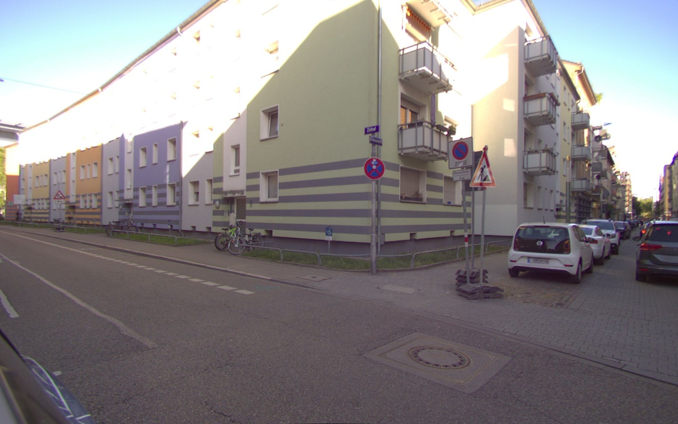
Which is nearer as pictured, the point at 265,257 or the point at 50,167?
the point at 265,257

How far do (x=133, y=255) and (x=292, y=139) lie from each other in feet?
27.3

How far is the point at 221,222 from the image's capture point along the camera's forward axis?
17903 mm

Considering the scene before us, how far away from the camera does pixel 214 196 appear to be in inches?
700

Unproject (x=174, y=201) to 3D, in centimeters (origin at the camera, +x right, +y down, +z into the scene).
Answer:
(-1021, -59, 2264)

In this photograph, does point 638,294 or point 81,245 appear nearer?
point 638,294

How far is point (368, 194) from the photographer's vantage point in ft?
38.7

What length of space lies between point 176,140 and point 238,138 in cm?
667

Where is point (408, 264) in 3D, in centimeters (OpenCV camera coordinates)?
(233, 162, 1096)

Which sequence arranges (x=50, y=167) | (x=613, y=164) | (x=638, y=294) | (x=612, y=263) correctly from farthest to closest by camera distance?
(x=613, y=164) → (x=50, y=167) → (x=612, y=263) → (x=638, y=294)

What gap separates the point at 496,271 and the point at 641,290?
11.0 ft

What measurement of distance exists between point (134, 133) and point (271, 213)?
17261mm

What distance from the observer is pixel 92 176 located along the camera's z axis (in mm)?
32662

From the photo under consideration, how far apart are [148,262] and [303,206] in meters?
6.06

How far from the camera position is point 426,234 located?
48.6ft

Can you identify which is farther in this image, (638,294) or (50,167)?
(50,167)

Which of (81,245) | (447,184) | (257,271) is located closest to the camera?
(257,271)

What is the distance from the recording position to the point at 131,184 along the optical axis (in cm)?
2643

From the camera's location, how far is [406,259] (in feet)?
39.1

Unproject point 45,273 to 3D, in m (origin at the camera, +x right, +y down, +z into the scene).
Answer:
(-8.01, 1.68, 9.78)

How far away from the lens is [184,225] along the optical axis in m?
20.6

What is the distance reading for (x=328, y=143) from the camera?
13.0m

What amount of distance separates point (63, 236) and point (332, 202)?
81.6 ft
